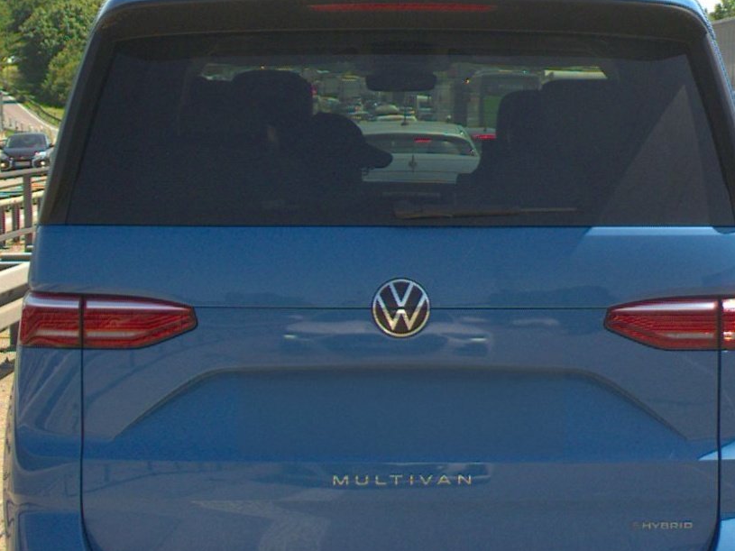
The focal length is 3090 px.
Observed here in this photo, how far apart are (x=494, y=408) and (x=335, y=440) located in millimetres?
367

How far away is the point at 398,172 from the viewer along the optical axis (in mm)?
7366

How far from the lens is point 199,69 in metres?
7.03

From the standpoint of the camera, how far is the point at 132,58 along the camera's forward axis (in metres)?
7.00

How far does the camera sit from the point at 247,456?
6904mm

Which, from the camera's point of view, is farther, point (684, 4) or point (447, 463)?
point (684, 4)

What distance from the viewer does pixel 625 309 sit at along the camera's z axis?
270 inches

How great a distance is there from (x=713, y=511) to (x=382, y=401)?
780 millimetres

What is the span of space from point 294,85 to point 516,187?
55cm

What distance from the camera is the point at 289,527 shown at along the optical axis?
6.94m

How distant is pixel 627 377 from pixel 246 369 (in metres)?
0.84

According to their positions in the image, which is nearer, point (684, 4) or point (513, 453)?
point (513, 453)

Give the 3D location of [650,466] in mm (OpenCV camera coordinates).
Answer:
(629, 423, 6877)

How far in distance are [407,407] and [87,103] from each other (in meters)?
1.00

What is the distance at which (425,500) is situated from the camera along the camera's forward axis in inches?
271

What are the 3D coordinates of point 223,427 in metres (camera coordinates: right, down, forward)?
(-0.32, 0.34, 6.96)

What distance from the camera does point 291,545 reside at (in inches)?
272

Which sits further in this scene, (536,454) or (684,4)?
(684,4)

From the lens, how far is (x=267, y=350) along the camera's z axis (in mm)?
6873

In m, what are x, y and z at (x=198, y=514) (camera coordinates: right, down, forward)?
(-0.37, 0.53, 6.88)

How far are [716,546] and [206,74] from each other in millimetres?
1559
